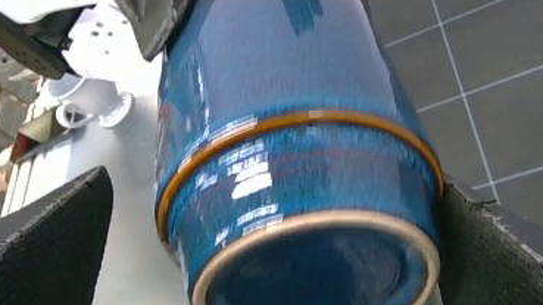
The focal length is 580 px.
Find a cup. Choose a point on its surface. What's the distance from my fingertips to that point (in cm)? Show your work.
Where the fingertips would meet: pixel (266, 185), depth: about 14.9 cm
Cup: pixel (299, 174), depth: about 10.2 cm
Forward = object depth - fingertip depth = 10.2 - 14.9 = -4.7 cm
Right of the fingertips: about 0.7 cm
Down from the fingertips: about -0.8 cm
Straight-line distance = sqrt(forward^2 + right^2 + down^2) = sqrt((-4.7)^2 + 0.7^2 + (-0.8)^2) = 4.8 cm
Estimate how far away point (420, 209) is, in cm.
10.9
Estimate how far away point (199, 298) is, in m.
0.107
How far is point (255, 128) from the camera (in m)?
0.107
